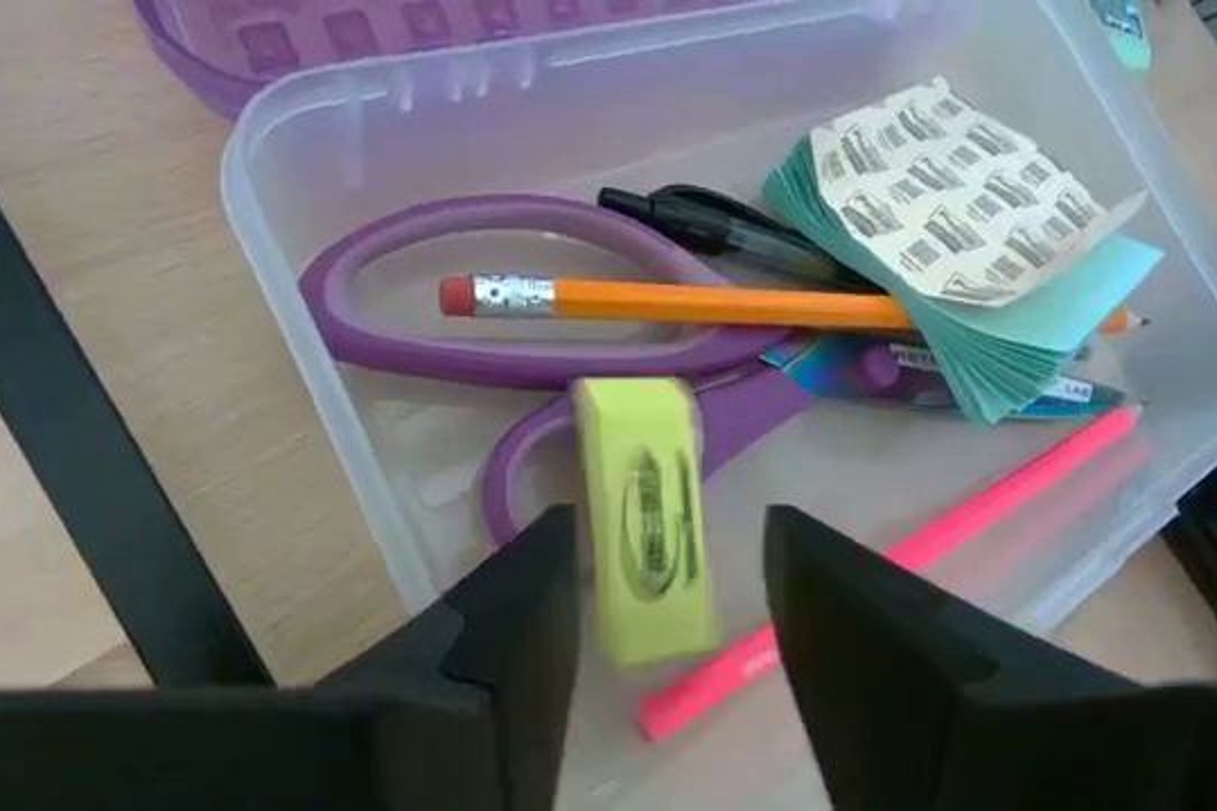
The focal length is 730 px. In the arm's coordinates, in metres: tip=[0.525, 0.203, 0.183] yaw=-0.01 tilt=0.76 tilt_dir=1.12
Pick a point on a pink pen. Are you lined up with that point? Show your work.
Pink pen: at (746, 663)
Going straight down, the gripper lands at: (637, 553)
Gap right in the picture ≈ 0.026 m
Gap up in the picture ≈ -0.018 m
Picture right, in the arm's axes = (cos(yaw), sin(yaw)) = (cos(-0.01), sin(-0.01)) = (1.000, -0.010)
Picture up, in the arm's axes = (-sin(yaw), cos(yaw)) = (0.010, 1.000)
Move = gap right × picture right + gap up × picture up = 0.026 × (1.000, -0.010) + (-0.018) × (0.010, 1.000) = (0.026, -0.018) m
Target = tip + move = (0.525, 0.203) + (0.026, -0.018) = (0.551, 0.185) m
Length of the move = √(0.026² + (-0.018)²) = 0.032 m
Lined up (within 0.02 m)? 0.032 ≥ 0.02, so no
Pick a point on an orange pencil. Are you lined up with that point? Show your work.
Orange pencil: at (495, 297)
Going straight down, the gripper lands at: (637, 553)
Gap right in the picture ≈ -0.026 m
Gap up in the picture ≈ 0.041 m
Picture right, in the arm's axes = (cos(yaw), sin(yaw)) = (cos(-0.01), sin(-0.01)) = (1.000, -0.010)
Picture up, in the arm's axes = (-sin(yaw), cos(yaw)) = (0.010, 1.000)
Move = gap right × picture right + gap up × picture up = -0.026 × (1.000, -0.010) + 0.041 × (0.010, 1.000) = (-0.026, 0.041) m
Target = tip + move = (0.525, 0.203) + (-0.026, 0.041) = (0.499, 0.244) m
Length of the move = √((-0.026)² + 0.041²) = 0.049 m
Lined up (within 0.02 m)? 0.049 ≥ 0.02, so no
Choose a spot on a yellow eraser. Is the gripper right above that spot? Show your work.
Yellow eraser: at (635, 410)
Going straight down, the gripper lands at: (637, 553)
Gap right in the picture ≈ -0.001 m
Gap up in the picture ≈ 0.024 m
Picture right, in the arm's axes = (cos(yaw), sin(yaw)) = (cos(-0.01), sin(-0.01)) = (1.000, -0.010)
Picture up, in the arm's axes = (-sin(yaw), cos(yaw)) = (0.010, 1.000)
Move = gap right × picture right + gap up × picture up = -0.001 × (1.000, -0.010) + 0.024 × (0.010, 1.000) = (-0.001, 0.024) m
Target = tip + move = (0.525, 0.203) + (-0.001, 0.024) = (0.524, 0.227) m
Length of the move = √((-0.001)² + 0.024²) = 0.024 m
Lined up (within 0.02 m)? 0.024 ≥ 0.02, so no
